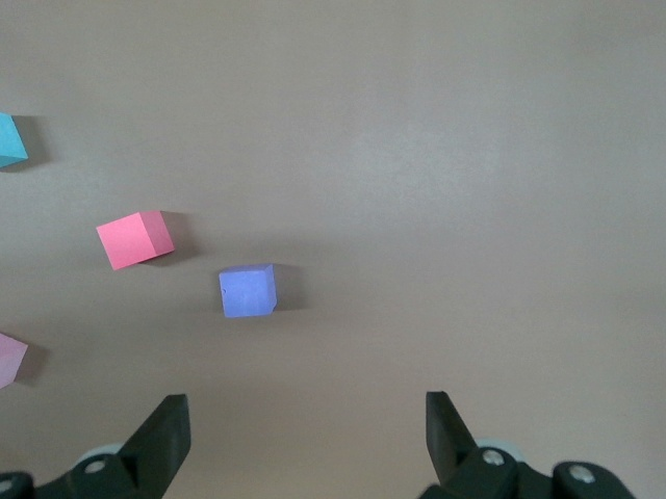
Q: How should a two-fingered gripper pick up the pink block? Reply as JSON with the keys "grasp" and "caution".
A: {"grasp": "Turn the gripper to line up with the block and close on two opposite sides", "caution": "Avoid bumping the neighbouring block"}
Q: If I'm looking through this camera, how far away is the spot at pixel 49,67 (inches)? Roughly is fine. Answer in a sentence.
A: I'd estimate 21 inches.
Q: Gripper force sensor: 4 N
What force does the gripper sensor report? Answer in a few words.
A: 4 N
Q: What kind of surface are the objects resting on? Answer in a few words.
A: A plain, smooth greyish-beige surface
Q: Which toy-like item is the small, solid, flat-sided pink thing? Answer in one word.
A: Block
